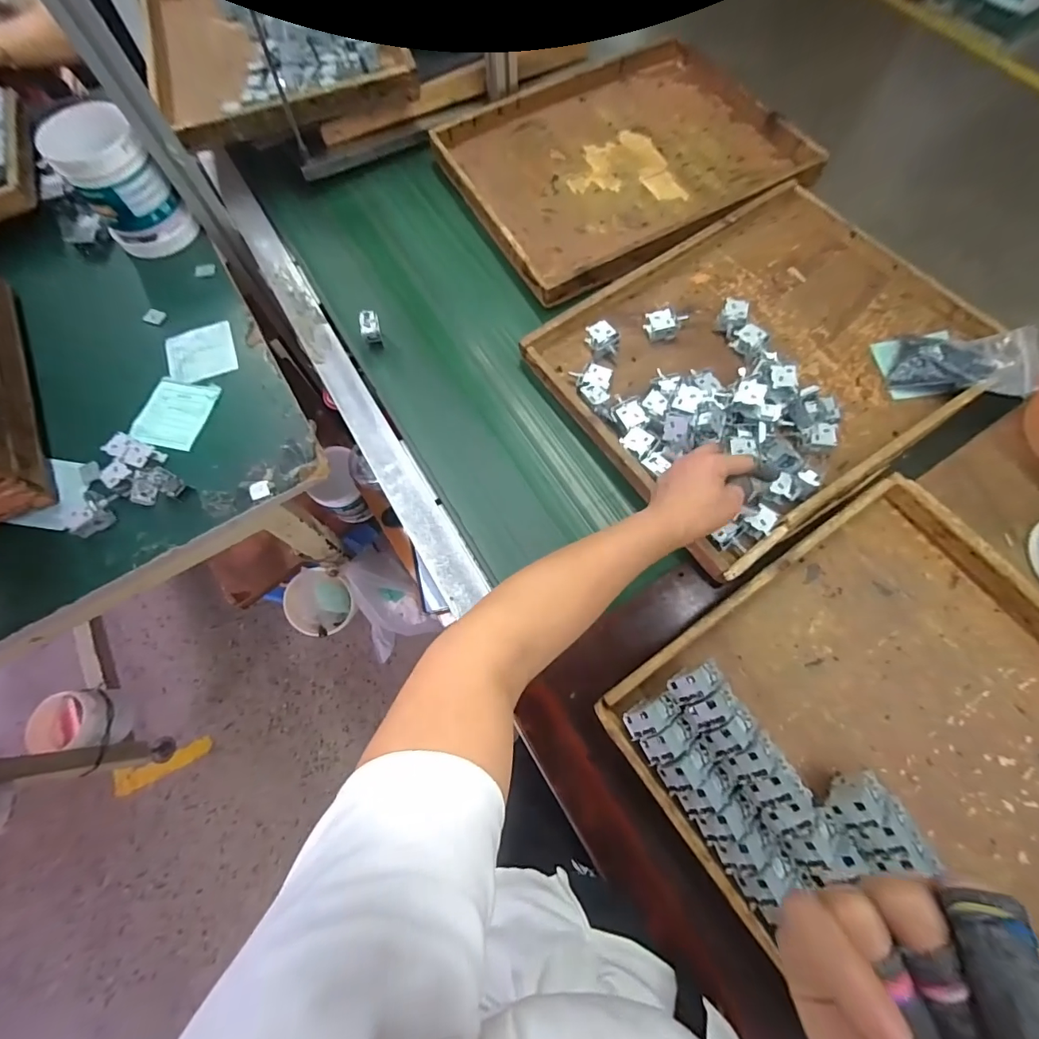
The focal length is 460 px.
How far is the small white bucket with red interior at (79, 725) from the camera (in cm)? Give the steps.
Edge pixels: (25, 726), (134, 712)
Actual size ≈ 23.6 cm
Apparent size = √((134 - 25)² + (726 - 712)²) = 110 px
Depth = focal length × actual size / apparent size = 460 × 23.6 / 110 = 98.7 cm
